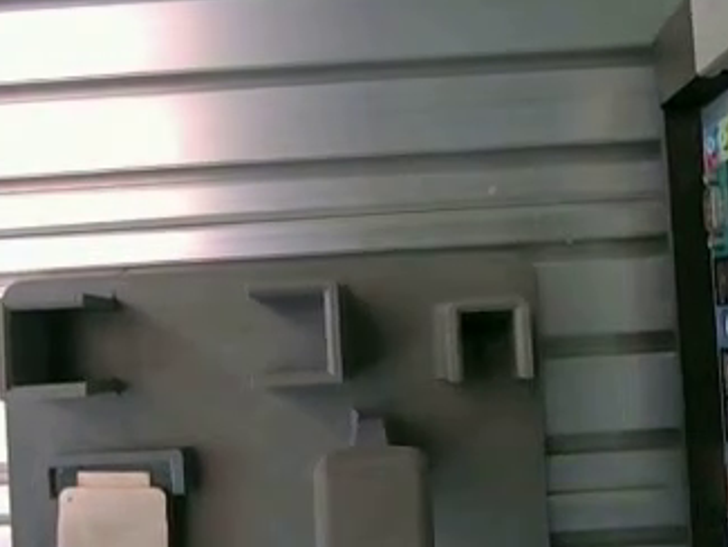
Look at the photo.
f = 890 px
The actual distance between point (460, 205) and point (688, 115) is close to 96 mm.
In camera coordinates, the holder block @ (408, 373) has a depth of 361 mm.
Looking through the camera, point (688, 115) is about 353 mm away.
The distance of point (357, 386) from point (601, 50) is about 172 mm.
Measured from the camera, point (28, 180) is 375 mm away.
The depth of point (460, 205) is 371 mm.
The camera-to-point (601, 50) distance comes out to 374 mm.
